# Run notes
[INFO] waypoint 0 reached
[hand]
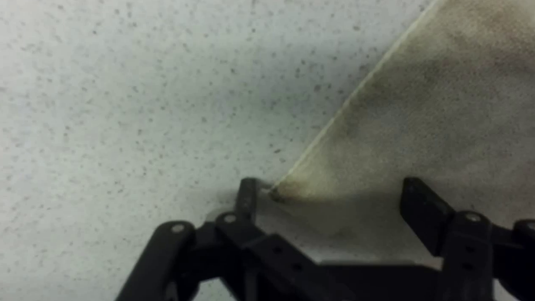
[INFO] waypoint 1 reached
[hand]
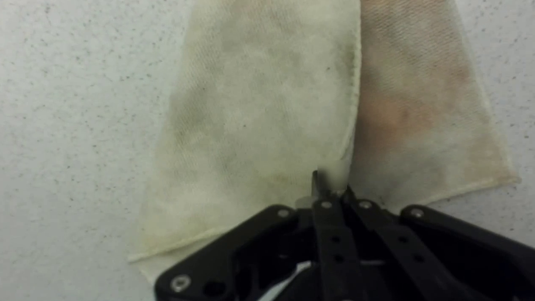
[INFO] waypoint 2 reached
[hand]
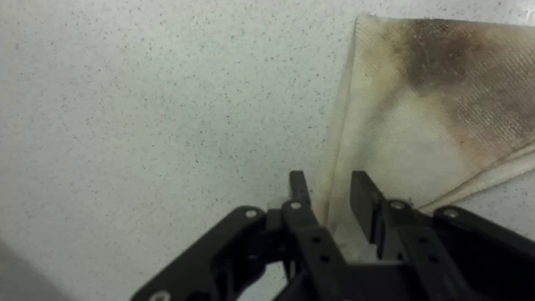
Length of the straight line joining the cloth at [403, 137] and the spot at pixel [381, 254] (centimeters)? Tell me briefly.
Estimated: 12 cm.
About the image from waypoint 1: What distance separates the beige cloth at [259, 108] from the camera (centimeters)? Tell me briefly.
Maybe 21 cm.
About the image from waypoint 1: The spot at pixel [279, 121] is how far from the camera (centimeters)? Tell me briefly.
Somewhere near 21 cm.
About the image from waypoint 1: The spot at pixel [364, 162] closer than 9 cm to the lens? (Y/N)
N
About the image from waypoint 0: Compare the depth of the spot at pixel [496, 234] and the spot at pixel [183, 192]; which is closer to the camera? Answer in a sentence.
The spot at pixel [496, 234] is nearer.
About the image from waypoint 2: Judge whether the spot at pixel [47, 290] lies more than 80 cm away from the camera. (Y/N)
N
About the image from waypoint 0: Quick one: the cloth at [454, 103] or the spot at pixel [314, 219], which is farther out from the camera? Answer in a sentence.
The spot at pixel [314, 219] is further away.
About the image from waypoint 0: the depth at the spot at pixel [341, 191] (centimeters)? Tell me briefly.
Roughly 17 cm.
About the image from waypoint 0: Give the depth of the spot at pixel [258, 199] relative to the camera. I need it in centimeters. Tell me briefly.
About 17 cm from the camera.
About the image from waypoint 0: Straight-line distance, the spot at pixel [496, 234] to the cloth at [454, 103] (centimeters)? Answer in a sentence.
I'd say 6 cm.
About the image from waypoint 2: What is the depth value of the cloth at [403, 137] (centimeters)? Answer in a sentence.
It's roughly 22 cm from the lens.
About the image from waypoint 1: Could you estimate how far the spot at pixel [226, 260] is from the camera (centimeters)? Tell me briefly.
Somewhere near 9 cm.
